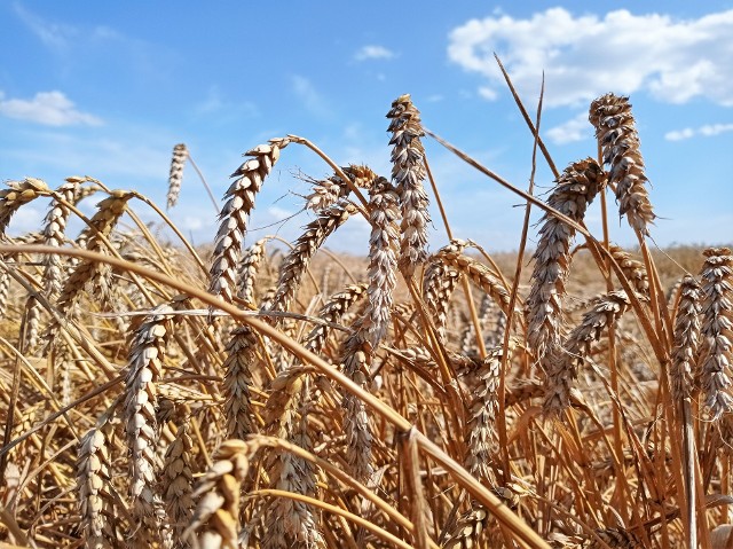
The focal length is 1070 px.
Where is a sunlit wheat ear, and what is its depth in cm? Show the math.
Position in the image: (144, 412)
Opposite edges: (142, 540), (151, 311)
Size in the image = √((151 − 142)² + (540 − 311)²) = 229 px
Real size ≈ 9.0 cm
Distance = focal length × real size ÷ size in the image = 1070 × 9.0 ÷ 229 = 42.1 cm
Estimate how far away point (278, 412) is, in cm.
45.1
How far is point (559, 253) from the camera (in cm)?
42.9
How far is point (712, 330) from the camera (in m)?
0.458
